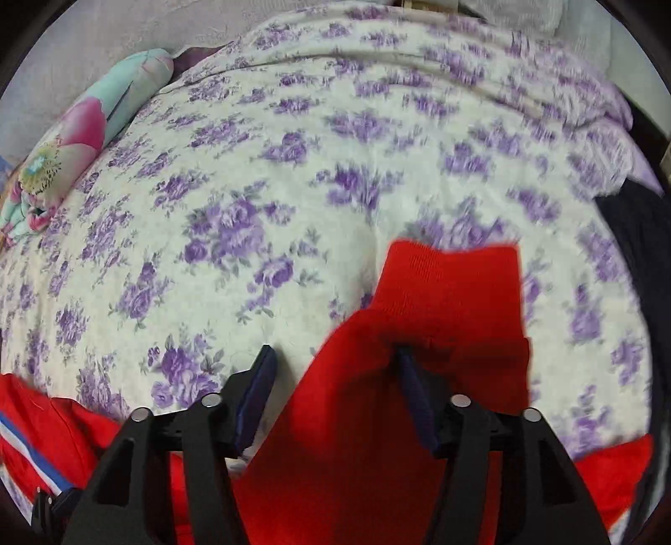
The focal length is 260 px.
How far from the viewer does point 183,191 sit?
18.4cm

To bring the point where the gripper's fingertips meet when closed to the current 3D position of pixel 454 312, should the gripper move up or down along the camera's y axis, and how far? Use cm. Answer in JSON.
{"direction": "up", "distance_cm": 2.3}

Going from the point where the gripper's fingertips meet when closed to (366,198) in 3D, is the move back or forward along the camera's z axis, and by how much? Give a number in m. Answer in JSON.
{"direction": "forward", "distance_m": 0.036}

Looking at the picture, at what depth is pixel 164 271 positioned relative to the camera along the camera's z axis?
14.7 centimetres

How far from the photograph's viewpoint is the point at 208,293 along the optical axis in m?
0.136

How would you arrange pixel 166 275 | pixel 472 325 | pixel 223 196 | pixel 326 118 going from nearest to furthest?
pixel 472 325 → pixel 166 275 → pixel 223 196 → pixel 326 118

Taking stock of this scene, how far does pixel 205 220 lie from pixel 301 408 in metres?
0.142

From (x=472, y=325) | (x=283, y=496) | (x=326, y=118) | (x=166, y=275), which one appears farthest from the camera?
(x=326, y=118)

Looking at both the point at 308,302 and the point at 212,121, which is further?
the point at 212,121

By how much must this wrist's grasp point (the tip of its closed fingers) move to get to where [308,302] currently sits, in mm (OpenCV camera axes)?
(-16, -28, 3)

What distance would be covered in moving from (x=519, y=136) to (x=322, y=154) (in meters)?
0.229

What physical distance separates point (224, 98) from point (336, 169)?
26.3cm

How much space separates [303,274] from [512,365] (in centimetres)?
12.2

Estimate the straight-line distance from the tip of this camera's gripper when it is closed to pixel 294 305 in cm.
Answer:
3.5

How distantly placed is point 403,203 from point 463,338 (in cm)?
9.5

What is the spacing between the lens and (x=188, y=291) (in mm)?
138

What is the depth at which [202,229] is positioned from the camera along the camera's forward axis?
160 mm

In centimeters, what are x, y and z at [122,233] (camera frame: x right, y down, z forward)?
(-19.4, -4.7, 17.0)

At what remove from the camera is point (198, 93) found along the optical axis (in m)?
0.284

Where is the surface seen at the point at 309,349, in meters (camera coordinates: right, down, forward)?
(-0.013, 0.031, 0.121)

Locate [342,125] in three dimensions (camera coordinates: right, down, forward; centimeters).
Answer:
(0.5, -15.2, 21.1)

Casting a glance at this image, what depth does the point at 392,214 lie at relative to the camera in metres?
0.157

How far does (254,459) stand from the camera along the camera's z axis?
92mm

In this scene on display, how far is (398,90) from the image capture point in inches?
9.20

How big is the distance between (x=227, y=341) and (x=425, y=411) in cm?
10.0

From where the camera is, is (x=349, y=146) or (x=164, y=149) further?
(x=164, y=149)

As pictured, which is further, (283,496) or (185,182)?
(185,182)
